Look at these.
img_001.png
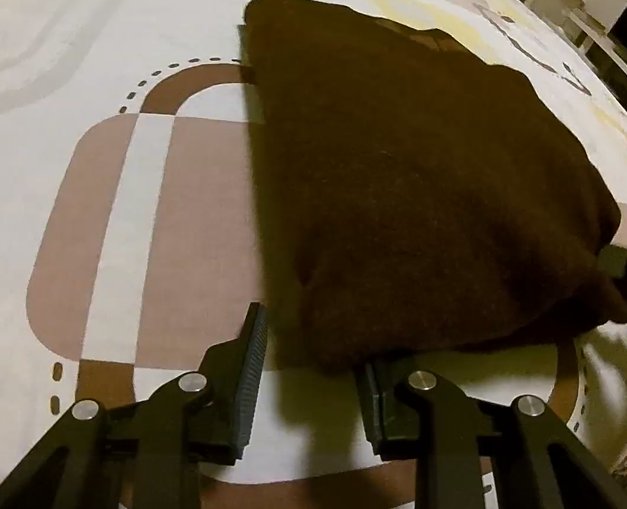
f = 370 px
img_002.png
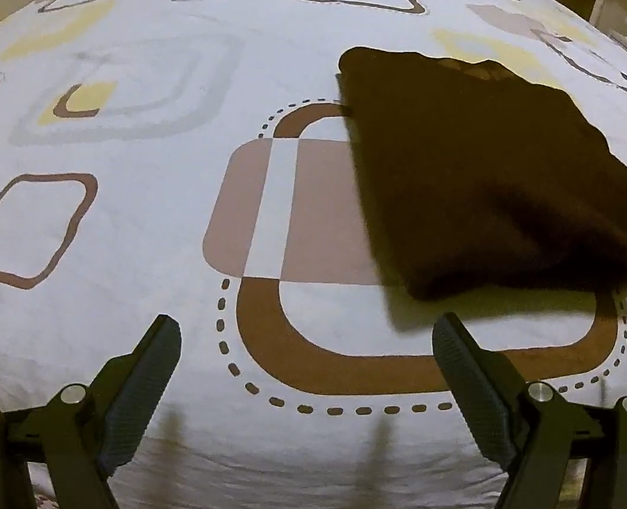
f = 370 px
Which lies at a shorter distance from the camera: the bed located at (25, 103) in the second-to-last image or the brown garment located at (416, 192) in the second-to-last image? brown garment
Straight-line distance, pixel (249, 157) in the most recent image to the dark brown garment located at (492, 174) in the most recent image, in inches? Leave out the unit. 6.4
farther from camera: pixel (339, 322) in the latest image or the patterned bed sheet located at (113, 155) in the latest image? patterned bed sheet located at (113, 155) in the latest image
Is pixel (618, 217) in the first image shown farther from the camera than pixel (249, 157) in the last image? No
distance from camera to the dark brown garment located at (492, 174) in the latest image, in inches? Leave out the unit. 7.4
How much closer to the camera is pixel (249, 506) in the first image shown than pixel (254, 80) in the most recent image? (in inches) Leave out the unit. 8.6
